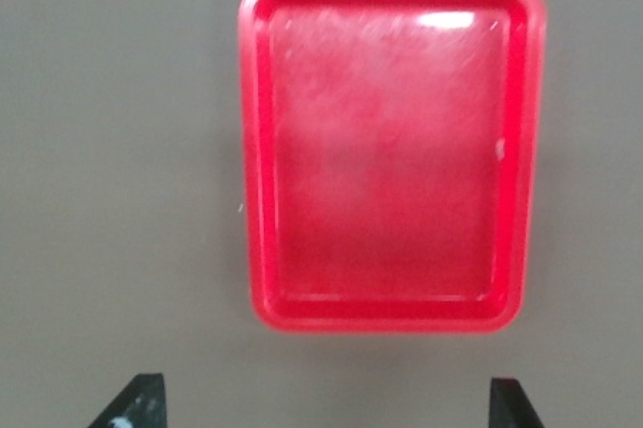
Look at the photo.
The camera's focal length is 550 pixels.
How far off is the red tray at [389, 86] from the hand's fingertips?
39.0 cm.
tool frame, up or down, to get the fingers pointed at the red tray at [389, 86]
Up.
